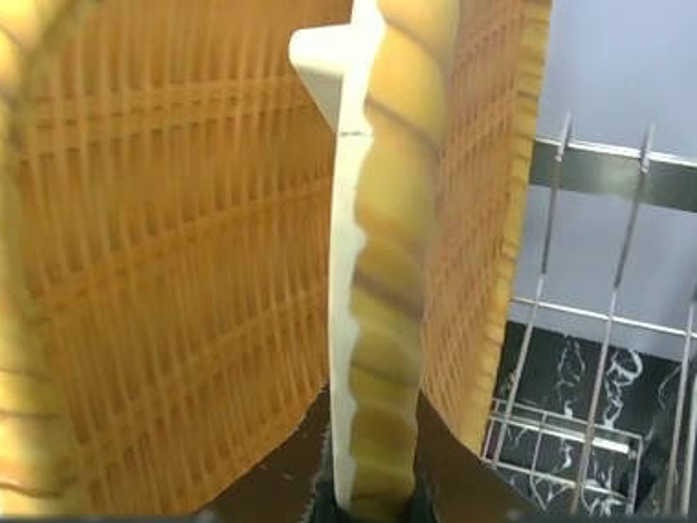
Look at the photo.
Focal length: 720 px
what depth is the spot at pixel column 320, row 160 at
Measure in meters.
0.223
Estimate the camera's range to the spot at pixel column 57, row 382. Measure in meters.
0.127
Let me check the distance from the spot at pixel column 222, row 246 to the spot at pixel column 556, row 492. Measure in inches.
18.1
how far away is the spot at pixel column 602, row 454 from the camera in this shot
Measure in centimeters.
56.7
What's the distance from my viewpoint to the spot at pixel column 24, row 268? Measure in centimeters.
12.1
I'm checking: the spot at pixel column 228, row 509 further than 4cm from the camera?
Yes.
